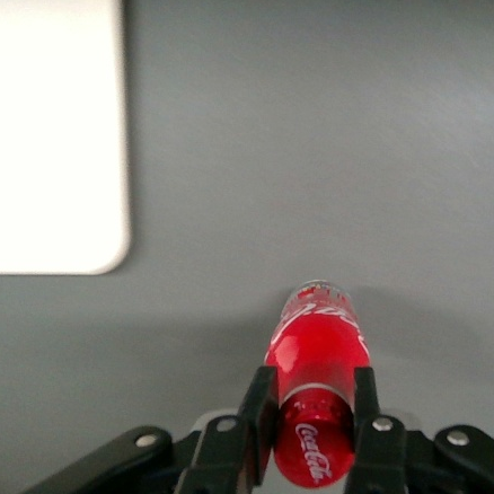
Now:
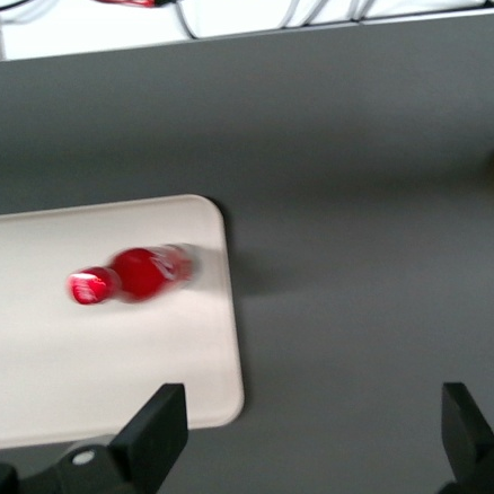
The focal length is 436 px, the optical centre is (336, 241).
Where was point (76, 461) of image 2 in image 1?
on the gripper
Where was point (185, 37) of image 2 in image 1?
out of view
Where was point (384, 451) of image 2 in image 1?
hidden
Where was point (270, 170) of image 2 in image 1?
out of view
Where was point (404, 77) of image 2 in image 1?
out of view
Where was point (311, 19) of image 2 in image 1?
out of view
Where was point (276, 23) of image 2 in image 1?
out of view
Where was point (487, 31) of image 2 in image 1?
out of view
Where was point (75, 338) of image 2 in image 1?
out of view
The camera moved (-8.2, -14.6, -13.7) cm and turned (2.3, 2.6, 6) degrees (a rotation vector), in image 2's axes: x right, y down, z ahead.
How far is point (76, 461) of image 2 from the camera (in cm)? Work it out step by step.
In image 1: it moves with the camera, so can't triangulate
Depth by eye ≈ 9.5 cm
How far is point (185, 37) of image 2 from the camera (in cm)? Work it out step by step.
In image 1: out of view, so can't triangulate
Depth by eye ≈ 49.8 cm
